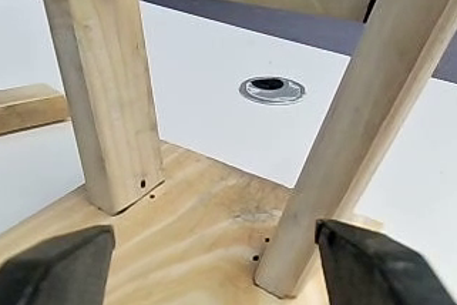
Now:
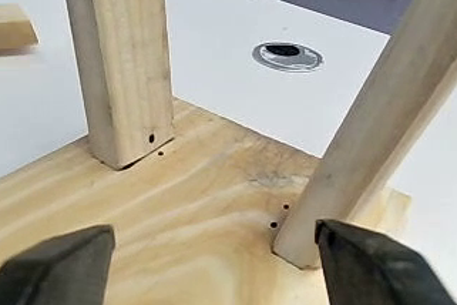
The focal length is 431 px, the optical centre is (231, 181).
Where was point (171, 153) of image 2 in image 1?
[161, 195]
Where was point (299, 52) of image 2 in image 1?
[283, 84]
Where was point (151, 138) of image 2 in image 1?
[143, 184]
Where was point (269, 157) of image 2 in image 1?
[252, 193]
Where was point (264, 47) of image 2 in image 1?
[249, 82]
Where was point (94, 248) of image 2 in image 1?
on the gripper
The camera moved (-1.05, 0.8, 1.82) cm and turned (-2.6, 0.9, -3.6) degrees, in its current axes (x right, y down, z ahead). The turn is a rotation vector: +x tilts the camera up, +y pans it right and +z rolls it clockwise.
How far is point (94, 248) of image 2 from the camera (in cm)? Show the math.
Match in image 1: it moves with the camera, so can't triangulate
Estimated depth ≈ 8.9 cm
